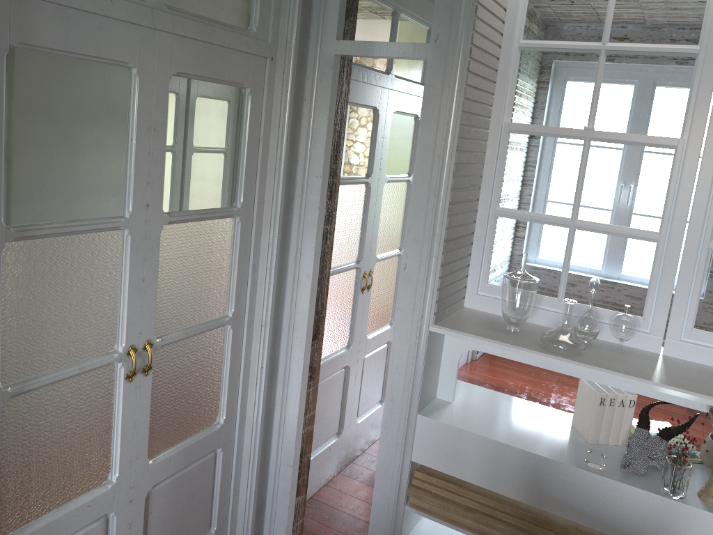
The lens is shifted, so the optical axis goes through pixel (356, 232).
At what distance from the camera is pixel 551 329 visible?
212cm

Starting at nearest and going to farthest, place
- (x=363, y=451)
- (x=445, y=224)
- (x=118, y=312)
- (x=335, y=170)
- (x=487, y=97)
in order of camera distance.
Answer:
(x=118, y=312) < (x=445, y=224) < (x=487, y=97) < (x=335, y=170) < (x=363, y=451)

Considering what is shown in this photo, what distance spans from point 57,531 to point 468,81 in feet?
6.16

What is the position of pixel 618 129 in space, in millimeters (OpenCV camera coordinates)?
(934, -367, 2196)

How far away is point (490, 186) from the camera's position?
94.8 inches

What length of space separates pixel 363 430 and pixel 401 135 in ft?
5.63

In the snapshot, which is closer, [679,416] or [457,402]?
[457,402]

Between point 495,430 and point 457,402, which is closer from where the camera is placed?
point 495,430

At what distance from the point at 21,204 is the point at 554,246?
1.78m

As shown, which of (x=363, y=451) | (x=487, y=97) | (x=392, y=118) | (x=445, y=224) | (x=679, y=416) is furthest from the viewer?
(x=679, y=416)

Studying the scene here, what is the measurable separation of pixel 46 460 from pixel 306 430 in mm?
1236

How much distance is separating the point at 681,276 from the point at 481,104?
92 cm

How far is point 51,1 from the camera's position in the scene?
1.46 meters

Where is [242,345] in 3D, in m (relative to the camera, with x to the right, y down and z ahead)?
(-0.44, 0.44, 2.41)

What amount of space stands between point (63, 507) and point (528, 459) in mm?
1472

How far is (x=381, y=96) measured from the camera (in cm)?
306

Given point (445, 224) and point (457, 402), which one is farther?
point (457, 402)

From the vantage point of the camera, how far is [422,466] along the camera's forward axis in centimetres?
237

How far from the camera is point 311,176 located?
7.89 ft

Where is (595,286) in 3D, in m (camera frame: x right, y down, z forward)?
(0.83, 0.19, 2.13)

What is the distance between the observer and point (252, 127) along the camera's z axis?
2.22 meters

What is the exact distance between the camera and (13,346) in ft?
5.13

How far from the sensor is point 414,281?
7.33 ft
